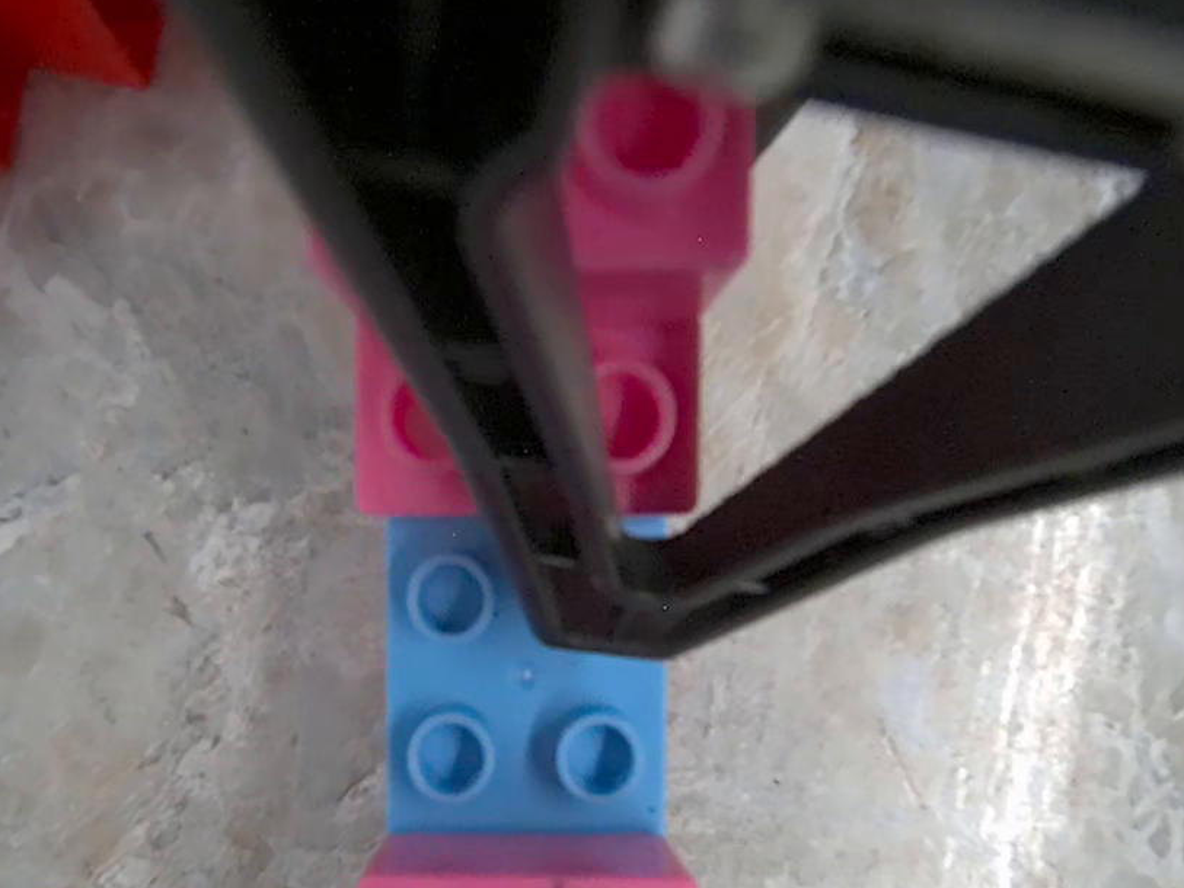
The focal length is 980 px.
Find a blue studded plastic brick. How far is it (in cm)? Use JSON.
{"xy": [522, 724], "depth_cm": 10.7}
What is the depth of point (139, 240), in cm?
15.0
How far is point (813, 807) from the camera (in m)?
0.15
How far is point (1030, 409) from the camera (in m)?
0.06
